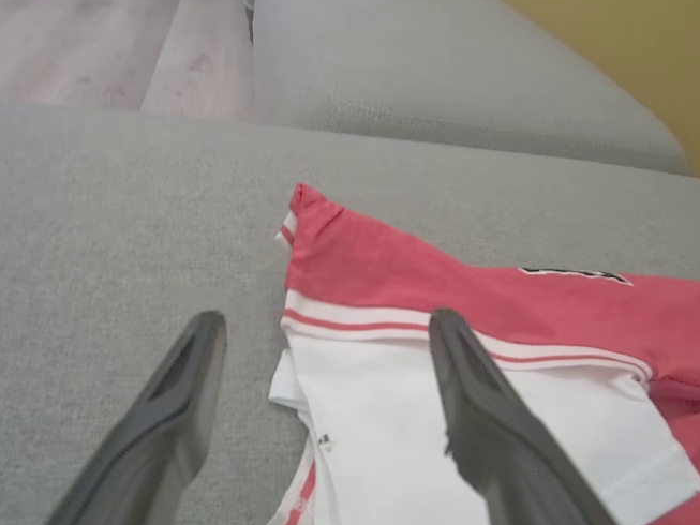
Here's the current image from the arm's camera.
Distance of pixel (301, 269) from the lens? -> about 22.6 cm
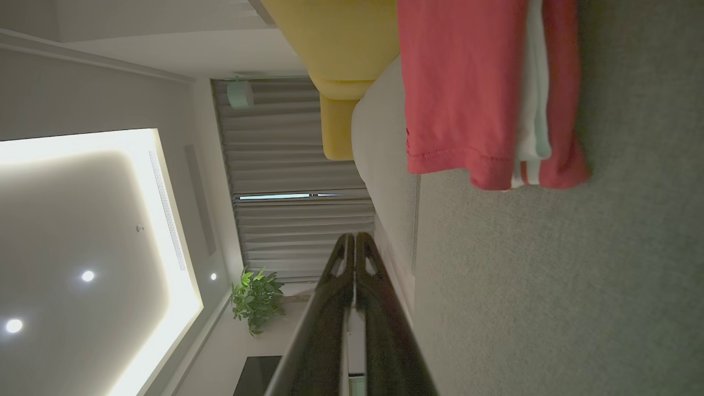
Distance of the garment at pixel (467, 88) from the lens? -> about 15.2 cm
